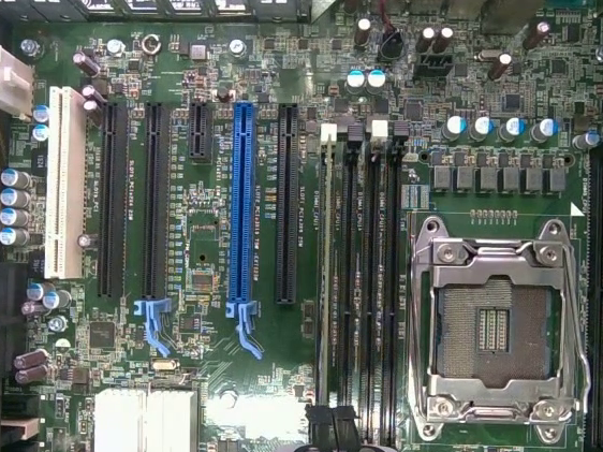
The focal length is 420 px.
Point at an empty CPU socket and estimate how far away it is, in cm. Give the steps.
Position in the image: (495, 326)
Edges: (497, 421), (500, 240)
Size in pixels = sqrt((500 - 497)**2 + (421 - 240)**2) = 181 px
Physical size ~ 8.2 cm
Depth = focal length * physical size / size in pixels = 420 * 8.2 / 181 = 19.0 cm
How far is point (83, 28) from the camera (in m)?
0.200
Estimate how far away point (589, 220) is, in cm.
19.3
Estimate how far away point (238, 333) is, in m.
0.193
